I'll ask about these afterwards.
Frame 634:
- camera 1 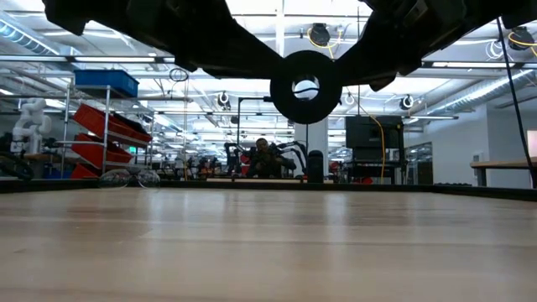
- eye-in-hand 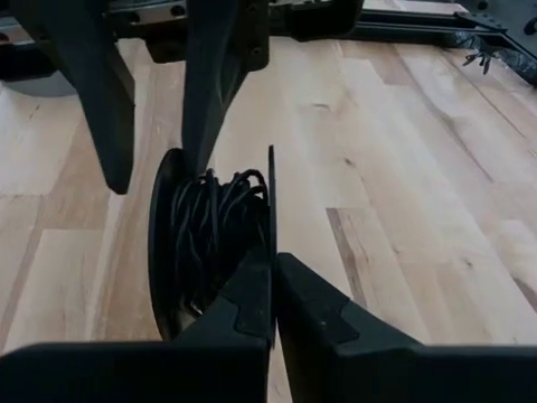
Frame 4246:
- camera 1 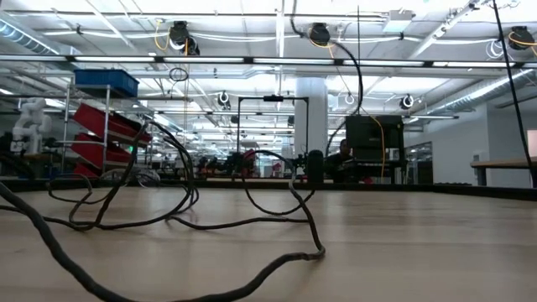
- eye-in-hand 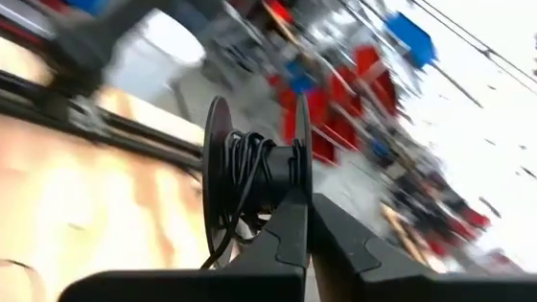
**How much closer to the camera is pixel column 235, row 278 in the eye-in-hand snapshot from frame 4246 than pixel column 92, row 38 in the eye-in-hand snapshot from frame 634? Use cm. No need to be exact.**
9cm.

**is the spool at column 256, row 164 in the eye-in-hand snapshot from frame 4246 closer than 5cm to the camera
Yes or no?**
No.

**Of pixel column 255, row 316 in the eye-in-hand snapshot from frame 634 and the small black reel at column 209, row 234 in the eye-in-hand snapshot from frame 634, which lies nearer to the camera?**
Pixel column 255, row 316 in the eye-in-hand snapshot from frame 634.

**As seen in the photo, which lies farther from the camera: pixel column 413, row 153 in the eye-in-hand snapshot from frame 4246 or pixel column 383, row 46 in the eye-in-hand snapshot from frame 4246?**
Pixel column 413, row 153 in the eye-in-hand snapshot from frame 4246.

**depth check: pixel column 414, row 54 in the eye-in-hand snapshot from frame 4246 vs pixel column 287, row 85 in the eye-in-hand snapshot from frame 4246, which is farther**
Pixel column 287, row 85 in the eye-in-hand snapshot from frame 4246.

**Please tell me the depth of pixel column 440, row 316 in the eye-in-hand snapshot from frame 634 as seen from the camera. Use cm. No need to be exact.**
26cm.

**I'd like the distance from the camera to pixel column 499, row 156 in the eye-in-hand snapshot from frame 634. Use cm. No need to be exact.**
40cm.

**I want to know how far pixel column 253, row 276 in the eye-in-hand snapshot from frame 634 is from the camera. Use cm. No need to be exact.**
9cm.

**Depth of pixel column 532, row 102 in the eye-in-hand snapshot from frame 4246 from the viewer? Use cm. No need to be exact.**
327cm.

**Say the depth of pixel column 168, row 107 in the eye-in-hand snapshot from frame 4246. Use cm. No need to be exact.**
245cm.

